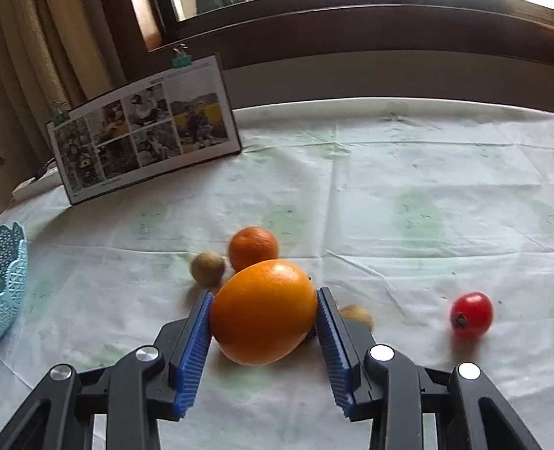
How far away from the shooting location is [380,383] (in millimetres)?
69

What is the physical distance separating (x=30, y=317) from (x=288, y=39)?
0.731 m

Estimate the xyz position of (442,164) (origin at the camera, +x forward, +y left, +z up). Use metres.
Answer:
(0.287, -0.182, 0.065)

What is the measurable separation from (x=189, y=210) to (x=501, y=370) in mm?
311

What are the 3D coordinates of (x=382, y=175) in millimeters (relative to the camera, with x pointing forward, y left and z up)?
(291, -108, 50)

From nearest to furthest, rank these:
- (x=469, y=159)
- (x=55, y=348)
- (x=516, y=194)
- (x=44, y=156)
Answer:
(x=55, y=348) < (x=516, y=194) < (x=469, y=159) < (x=44, y=156)

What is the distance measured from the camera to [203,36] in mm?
644

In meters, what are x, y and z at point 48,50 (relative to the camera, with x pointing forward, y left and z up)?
(0.543, 0.630, 0.487)

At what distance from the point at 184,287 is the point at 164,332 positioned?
14.6cm

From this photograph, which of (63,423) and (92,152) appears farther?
(92,152)

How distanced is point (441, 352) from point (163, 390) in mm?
155

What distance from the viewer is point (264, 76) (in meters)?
0.678

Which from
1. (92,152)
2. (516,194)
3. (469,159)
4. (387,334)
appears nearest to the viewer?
(387,334)

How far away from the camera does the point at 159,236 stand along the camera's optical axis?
0.287 m

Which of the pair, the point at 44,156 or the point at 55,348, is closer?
the point at 55,348

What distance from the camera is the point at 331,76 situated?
644mm

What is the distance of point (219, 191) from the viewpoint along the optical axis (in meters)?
0.327

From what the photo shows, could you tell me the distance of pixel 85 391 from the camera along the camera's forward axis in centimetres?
6.0

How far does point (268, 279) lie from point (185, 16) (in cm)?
98.7

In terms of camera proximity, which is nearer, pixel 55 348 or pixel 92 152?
pixel 55 348

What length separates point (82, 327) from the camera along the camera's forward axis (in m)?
0.209

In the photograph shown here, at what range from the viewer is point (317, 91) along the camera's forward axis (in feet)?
2.216

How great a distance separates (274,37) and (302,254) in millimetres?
614
